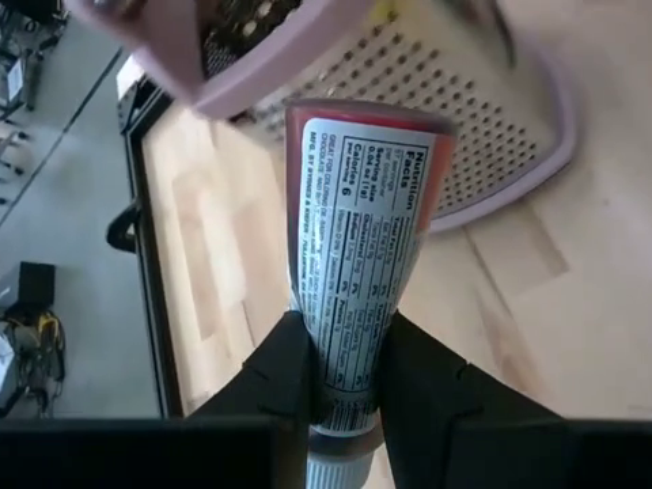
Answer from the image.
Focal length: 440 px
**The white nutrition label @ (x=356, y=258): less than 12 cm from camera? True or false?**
True

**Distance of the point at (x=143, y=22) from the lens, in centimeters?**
17.2 cm

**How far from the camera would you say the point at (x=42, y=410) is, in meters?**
2.721 m

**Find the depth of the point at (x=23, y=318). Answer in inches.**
118.7 in

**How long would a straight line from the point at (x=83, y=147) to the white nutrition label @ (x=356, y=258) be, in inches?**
136.5 in

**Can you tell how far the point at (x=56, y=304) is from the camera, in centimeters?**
287.3 cm

